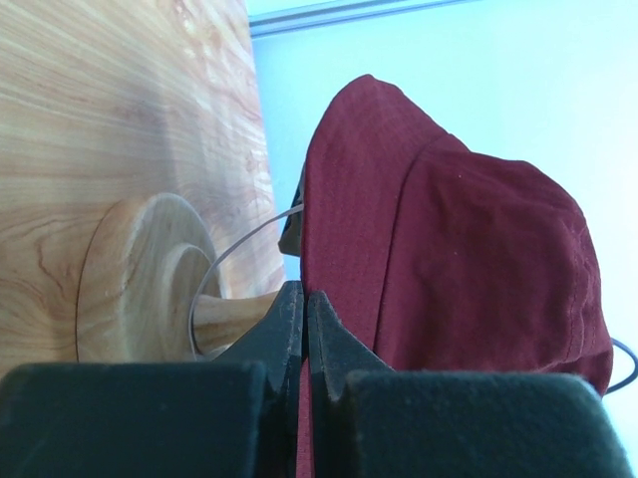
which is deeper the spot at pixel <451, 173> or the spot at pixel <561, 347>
the spot at pixel <451, 173>
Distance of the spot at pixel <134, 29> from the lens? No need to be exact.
27 cm
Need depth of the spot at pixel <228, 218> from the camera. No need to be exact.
44 cm
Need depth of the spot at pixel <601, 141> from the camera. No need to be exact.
79 cm
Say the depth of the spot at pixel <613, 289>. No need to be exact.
83 cm
